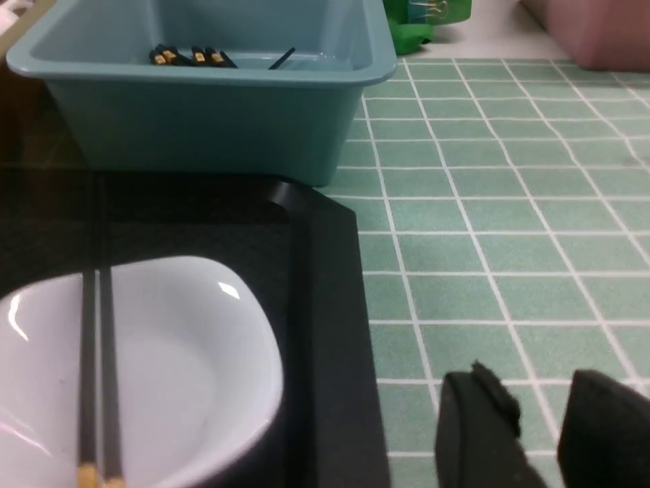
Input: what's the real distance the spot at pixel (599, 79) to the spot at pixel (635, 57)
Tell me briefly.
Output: That's roughly 3.9 centimeters.
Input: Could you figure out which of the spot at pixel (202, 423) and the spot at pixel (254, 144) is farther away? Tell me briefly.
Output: The spot at pixel (254, 144) is farther.
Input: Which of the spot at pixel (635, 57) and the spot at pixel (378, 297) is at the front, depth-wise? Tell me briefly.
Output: The spot at pixel (378, 297), it seems.
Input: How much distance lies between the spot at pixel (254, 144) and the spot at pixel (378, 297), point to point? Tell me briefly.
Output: Roughly 12.8 centimeters.
